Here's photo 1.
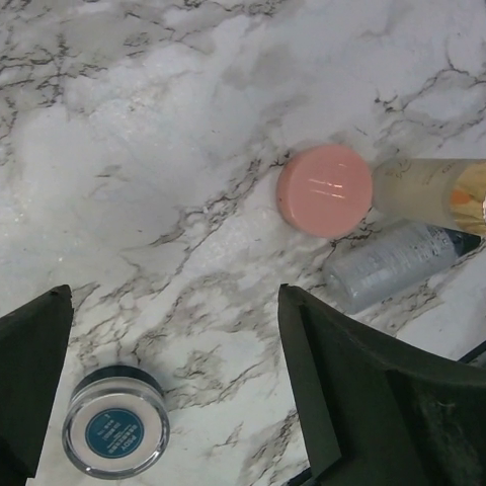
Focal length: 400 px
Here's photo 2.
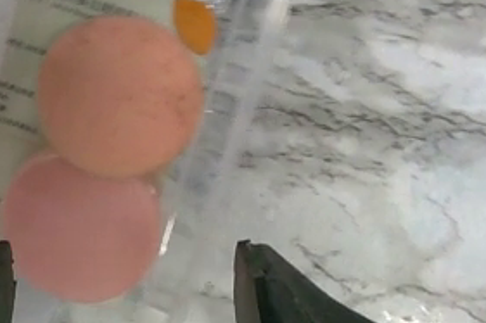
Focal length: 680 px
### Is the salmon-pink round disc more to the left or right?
left

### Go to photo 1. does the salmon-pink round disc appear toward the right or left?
right

